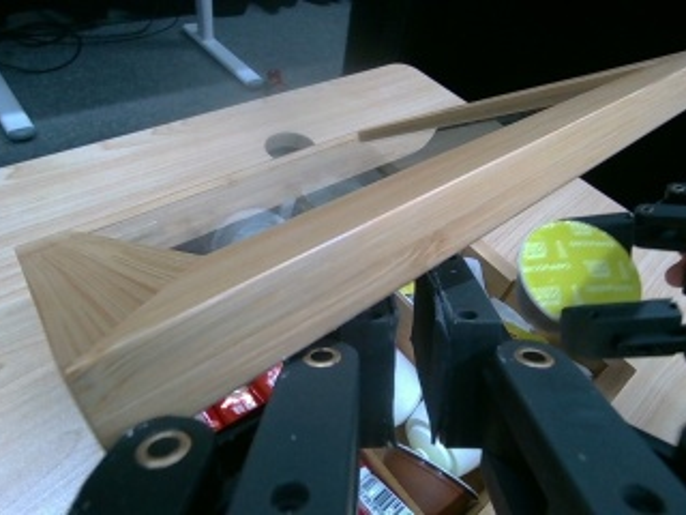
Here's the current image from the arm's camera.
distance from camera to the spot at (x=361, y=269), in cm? 8.0 centimeters
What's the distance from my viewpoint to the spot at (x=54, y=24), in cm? 181.0 centimeters
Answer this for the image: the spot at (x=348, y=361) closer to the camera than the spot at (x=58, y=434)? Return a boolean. True
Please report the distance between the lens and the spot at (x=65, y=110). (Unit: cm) 148.1 centimeters
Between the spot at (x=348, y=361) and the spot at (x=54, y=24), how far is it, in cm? 225.8 centimeters
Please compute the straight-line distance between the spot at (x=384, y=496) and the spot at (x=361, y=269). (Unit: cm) 14.5 centimeters
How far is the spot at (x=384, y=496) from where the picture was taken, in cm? 18.8 centimeters
